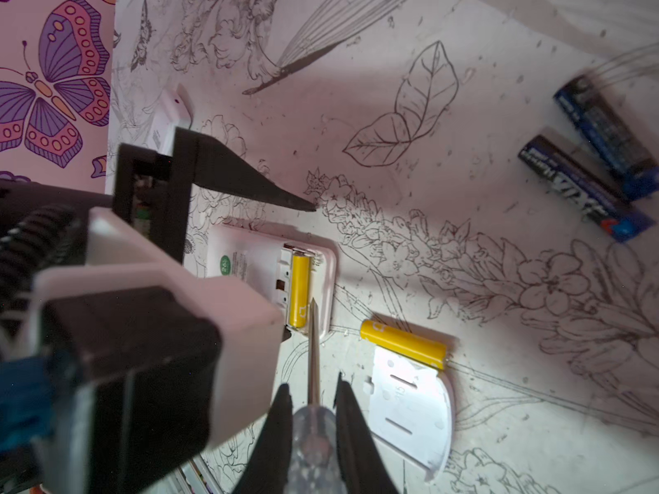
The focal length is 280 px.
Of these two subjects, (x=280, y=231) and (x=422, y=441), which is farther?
(x=280, y=231)

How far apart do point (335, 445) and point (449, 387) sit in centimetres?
8.6

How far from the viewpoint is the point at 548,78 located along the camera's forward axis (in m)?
0.110

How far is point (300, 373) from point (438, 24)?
0.203 m

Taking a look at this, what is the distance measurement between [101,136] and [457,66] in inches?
24.74

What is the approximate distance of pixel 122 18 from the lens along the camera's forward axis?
0.395 m

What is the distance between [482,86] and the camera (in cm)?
12.2

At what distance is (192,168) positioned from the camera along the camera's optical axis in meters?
0.116

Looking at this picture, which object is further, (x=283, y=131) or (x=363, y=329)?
(x=283, y=131)

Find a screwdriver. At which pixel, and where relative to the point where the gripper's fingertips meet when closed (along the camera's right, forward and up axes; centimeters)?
(313, 350), offset (0.0, 2.5, 0.7)

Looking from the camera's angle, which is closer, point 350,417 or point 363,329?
point 350,417

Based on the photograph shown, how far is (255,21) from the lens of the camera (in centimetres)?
21.1

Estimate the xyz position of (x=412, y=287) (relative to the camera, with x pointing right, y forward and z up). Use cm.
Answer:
(4.1, 14.4, -1.9)

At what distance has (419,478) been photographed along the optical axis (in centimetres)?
14.5

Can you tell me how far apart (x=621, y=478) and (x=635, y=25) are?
0.142 m

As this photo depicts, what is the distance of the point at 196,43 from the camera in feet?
0.876

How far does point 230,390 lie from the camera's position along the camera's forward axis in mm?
60

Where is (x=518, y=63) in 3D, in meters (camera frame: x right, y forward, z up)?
(0.075, 0.115, 0.069)
